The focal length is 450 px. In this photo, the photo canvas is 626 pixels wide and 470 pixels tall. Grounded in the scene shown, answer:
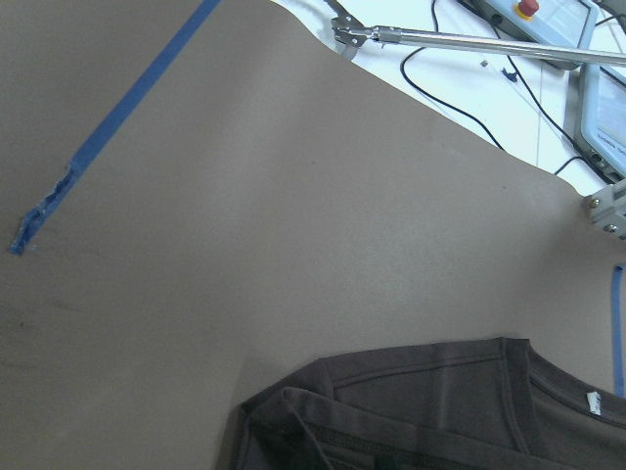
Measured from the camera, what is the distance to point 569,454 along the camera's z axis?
29.4 centimetres

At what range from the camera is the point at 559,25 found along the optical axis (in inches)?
28.36

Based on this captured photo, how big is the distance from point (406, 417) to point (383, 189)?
0.509 ft

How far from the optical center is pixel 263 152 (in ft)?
1.002

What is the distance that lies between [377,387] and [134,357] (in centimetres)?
13.4

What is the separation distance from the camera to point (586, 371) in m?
0.331

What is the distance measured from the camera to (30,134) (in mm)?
251

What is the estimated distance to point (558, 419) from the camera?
302mm

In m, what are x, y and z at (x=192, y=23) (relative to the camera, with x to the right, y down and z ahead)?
(-0.088, -0.156, 0.331)

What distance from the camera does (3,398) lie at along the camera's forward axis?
0.196m

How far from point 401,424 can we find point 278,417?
7.4 cm

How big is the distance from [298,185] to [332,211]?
0.028 m

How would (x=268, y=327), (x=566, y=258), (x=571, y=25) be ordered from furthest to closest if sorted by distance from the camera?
(x=571, y=25)
(x=566, y=258)
(x=268, y=327)

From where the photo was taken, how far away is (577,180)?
61.5 centimetres

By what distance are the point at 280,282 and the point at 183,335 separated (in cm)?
6.3

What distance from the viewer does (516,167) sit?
40.2 cm

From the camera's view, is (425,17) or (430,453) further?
(425,17)

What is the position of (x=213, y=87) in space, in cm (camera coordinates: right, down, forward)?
(-6.9, -10.3, 31.3)

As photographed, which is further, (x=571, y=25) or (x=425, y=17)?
(x=571, y=25)

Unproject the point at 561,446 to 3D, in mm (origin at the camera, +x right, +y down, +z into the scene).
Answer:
(162, 136, 295)

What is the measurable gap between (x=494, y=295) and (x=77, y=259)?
27.0 cm

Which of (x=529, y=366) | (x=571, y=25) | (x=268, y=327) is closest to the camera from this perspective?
(x=268, y=327)

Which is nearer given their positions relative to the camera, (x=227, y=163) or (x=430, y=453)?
(x=430, y=453)
